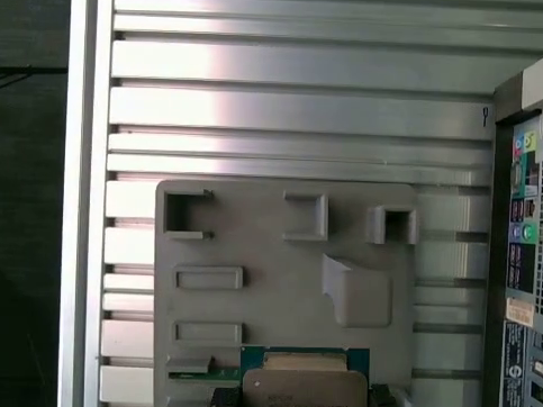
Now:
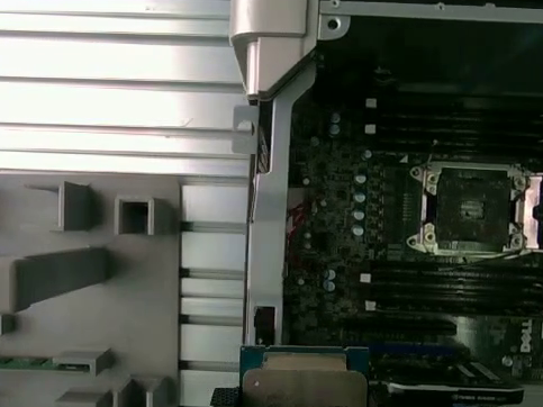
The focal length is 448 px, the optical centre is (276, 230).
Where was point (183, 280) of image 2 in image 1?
[418, 288]
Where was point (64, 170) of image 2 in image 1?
[303, 178]
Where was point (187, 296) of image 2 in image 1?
[422, 304]
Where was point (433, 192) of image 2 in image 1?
out of view
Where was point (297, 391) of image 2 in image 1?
moved
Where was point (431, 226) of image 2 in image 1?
out of view
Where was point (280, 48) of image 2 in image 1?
out of view
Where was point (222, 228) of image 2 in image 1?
[457, 237]
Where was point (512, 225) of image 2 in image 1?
out of view
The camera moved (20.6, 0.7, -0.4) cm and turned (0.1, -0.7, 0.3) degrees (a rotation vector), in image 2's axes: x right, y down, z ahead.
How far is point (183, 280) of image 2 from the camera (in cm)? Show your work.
Same point in image 1: (418, 288)
Lens distortion: small
With the camera's turn undone = (418, 288) rotated by (-0.1, 0.7, -0.3) degrees = (424, 288)
Disparity in x = 424 - 183 = 241 px
Pixels from centre = 424 - 276 = 148 px
Depth = (focal length × move right - pixels from centre × move ahead) / disparity = (448 × 20.6 - 148 × (-0.4)) / 241 = (9228.8 - (-59.2)) / 241 = 9288 / 241 = 38.5 cm
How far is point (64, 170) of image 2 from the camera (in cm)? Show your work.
Same point in image 1: (303, 178)
Lens distortion: small
With the camera's turn undone = (303, 178) rotated by (-0.1, 0.7, -0.3) degrees = (308, 179)
Disparity in x = 308 - 64 = 244 px
Pixels from centre = 308 - 276 = 32 px
Depth = (focal length × move right - pixels from centre × move ahead) / disparity = (448 × 20.6 - 32 × (-0.4)) / 244 = (9228.8 - (-12.8)) / 244 = 9241.6 / 244 = 37.9 cm
